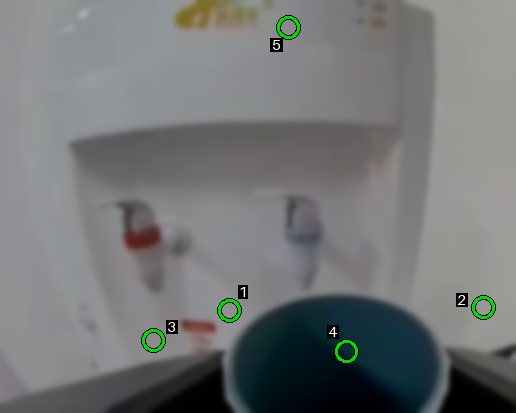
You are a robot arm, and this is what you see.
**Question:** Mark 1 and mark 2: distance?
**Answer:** 689 mm

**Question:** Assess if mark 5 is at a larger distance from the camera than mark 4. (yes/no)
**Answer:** yes

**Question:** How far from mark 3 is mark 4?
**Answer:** 243 mm

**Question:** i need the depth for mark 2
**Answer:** 428 mm

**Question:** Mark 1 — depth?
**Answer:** 229 mm

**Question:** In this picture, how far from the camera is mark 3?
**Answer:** 249 mm

